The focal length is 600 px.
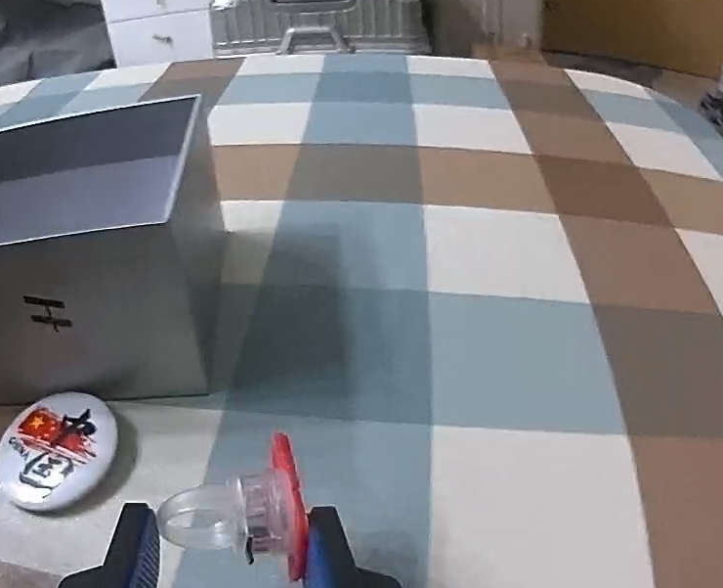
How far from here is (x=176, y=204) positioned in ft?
0.507

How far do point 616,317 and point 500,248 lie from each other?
0.057 m

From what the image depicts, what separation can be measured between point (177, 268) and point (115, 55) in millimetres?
1639

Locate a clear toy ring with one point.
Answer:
(249, 521)

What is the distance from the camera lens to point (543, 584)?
0.136 m

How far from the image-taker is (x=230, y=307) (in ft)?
0.709

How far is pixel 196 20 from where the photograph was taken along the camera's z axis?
145.4 centimetres

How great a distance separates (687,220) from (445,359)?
0.172m

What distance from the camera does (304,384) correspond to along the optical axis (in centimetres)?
18.7

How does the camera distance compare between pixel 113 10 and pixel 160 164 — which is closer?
pixel 160 164

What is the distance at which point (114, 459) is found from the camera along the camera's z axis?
162 mm

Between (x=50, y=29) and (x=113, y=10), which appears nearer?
(x=113, y=10)

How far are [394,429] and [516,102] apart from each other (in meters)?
0.282

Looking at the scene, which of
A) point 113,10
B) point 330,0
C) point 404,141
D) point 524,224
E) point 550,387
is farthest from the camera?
point 113,10

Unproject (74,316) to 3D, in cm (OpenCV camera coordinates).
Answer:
(-8.1, 0.5, 15.7)

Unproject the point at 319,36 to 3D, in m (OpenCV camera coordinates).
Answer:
(-0.069, -0.568, 1.247)

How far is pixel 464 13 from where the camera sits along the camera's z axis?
136.9 cm

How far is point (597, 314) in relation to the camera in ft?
0.713
